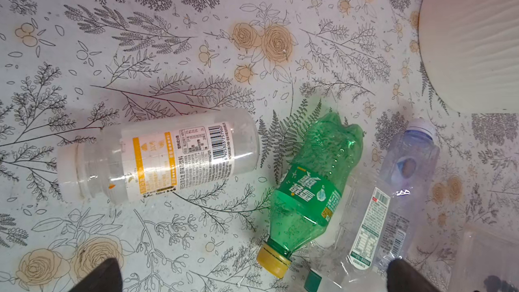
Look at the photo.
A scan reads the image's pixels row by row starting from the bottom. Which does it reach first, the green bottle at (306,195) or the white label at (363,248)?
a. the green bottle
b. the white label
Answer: b
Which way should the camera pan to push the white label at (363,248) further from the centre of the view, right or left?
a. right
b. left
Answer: b
